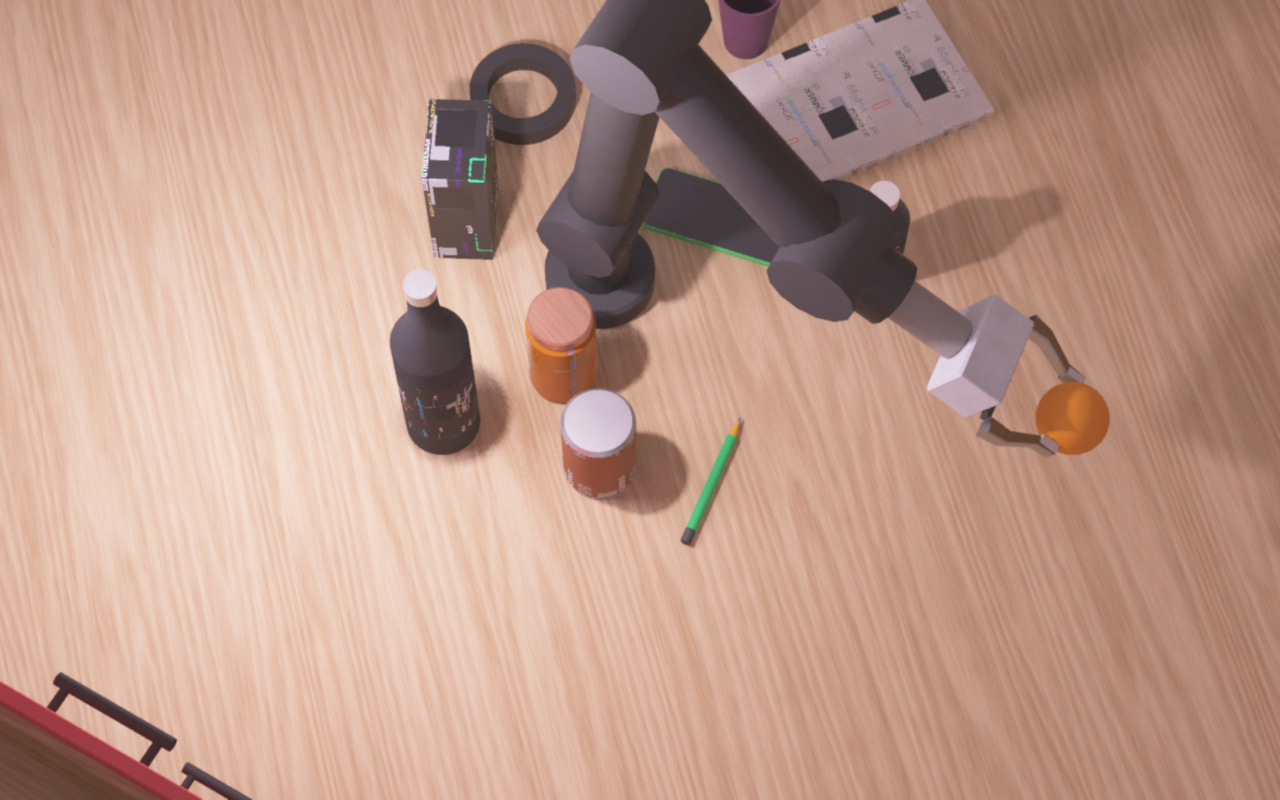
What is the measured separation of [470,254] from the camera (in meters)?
2.547

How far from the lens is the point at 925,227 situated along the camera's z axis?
2.575m

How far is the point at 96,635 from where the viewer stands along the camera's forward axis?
238.0cm

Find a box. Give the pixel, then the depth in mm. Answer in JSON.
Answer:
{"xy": [460, 178], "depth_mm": 2409}

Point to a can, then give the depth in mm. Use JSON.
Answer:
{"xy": [598, 442], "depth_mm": 2348}

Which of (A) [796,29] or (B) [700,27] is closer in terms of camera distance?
(B) [700,27]

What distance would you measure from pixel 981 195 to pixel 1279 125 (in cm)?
34.0

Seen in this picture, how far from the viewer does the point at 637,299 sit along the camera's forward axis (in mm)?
2500

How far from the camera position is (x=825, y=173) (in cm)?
258.9

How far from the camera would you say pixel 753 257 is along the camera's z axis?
100.39 inches

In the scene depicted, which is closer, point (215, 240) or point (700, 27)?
point (700, 27)

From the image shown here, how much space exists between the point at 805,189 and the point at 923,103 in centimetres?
53.3

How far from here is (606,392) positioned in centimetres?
237.1

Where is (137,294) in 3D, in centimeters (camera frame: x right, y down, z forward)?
(-52.6, -11.0, 254.0)

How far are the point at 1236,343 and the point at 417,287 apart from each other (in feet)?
2.888

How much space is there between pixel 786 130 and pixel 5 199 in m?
0.838

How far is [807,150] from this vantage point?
2601 mm

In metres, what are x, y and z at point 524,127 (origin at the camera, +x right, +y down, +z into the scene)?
(-0.124, -0.292, 2.598)

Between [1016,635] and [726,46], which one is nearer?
[1016,635]
